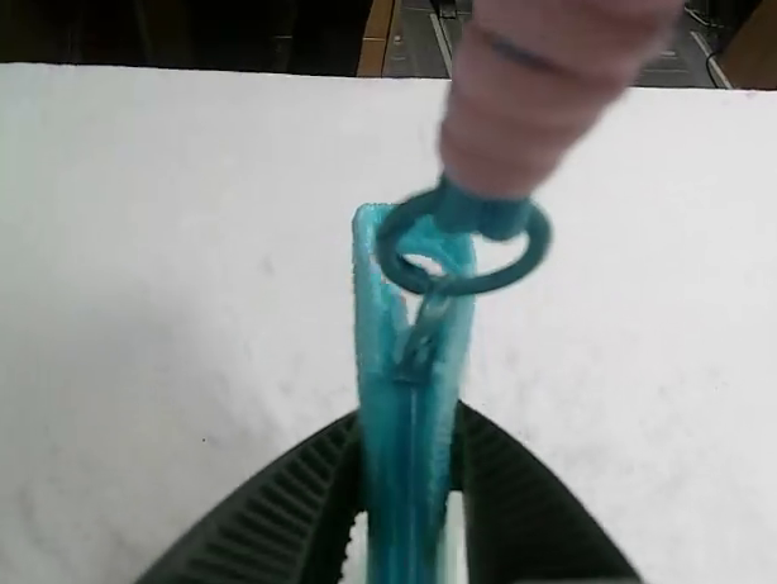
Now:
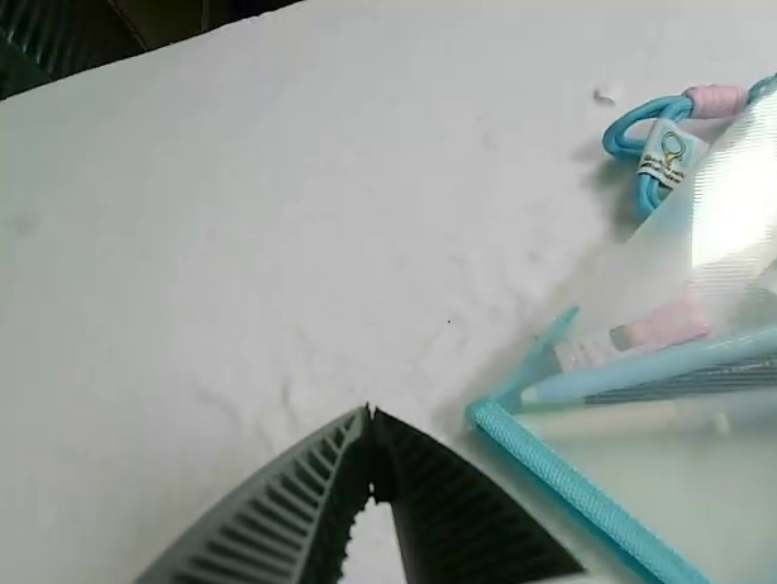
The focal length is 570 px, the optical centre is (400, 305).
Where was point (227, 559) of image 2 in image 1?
on the gripper
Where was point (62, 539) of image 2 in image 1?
out of view
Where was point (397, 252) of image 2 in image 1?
[161, 381]
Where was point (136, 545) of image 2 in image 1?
out of view
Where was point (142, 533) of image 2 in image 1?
out of view
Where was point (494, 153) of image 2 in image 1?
[261, 301]
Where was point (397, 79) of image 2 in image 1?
[186, 206]
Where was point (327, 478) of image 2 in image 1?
on the gripper
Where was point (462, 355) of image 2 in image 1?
[204, 488]
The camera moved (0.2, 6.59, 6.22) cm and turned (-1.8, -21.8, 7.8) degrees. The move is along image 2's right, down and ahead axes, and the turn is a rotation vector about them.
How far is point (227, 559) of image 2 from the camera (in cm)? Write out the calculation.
Same point in image 1: it moves with the camera, so can't triangulate
Depth by eye ≈ 8.3 cm
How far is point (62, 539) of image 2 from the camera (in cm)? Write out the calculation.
Same point in image 1: out of view, so can't triangulate
Depth by eye ≈ 25.0 cm
